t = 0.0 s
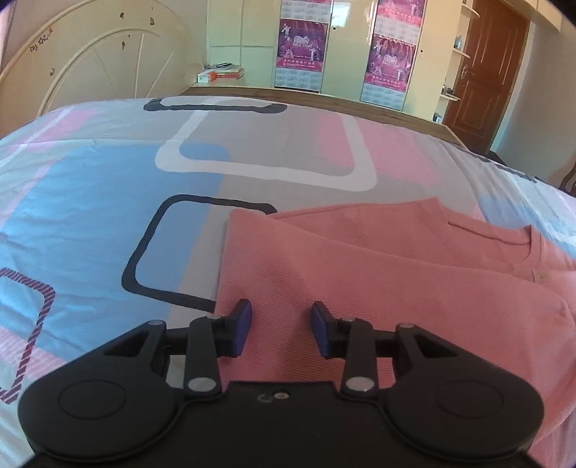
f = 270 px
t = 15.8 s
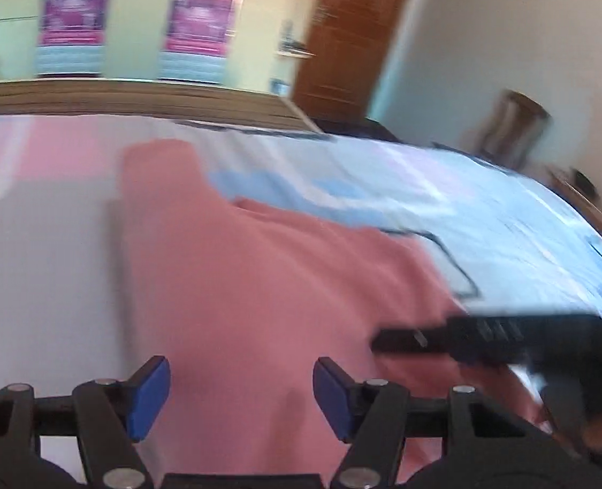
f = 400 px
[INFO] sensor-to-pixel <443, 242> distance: 465 mm
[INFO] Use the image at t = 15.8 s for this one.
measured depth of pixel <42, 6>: 1622 mm
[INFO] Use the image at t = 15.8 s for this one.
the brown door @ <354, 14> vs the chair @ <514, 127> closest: the chair
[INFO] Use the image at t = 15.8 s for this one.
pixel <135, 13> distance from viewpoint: 1913 mm
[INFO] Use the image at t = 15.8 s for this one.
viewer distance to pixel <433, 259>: 422 mm
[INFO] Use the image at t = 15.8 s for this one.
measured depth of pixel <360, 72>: 3290 mm
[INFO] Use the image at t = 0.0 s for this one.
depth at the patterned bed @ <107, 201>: 223 mm
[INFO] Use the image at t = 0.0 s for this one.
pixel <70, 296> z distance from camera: 153 mm
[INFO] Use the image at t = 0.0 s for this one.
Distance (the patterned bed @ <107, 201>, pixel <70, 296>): 108 mm
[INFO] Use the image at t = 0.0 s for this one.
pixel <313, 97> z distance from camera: 1642 mm
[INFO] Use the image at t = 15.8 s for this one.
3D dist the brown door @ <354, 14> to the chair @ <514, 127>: 1583 mm
